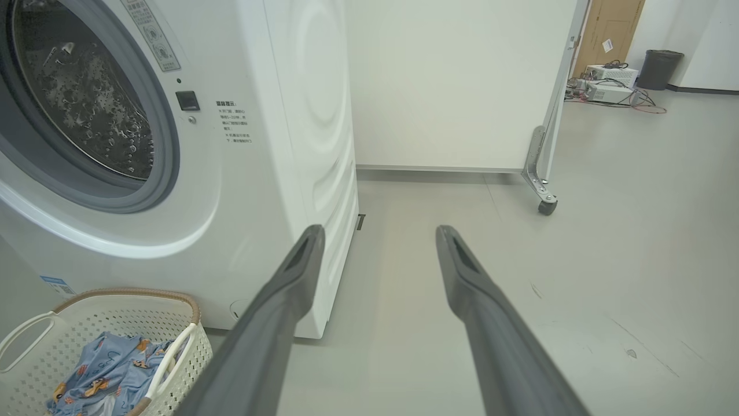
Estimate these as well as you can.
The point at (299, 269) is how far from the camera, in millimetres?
about 82 millimetres
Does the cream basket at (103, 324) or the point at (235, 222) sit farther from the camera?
the cream basket at (103, 324)
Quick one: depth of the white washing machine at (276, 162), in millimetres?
about 334 millimetres
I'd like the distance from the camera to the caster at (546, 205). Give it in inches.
about 33.9 inches
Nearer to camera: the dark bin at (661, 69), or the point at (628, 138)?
the point at (628, 138)
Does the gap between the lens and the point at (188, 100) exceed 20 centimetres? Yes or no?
yes
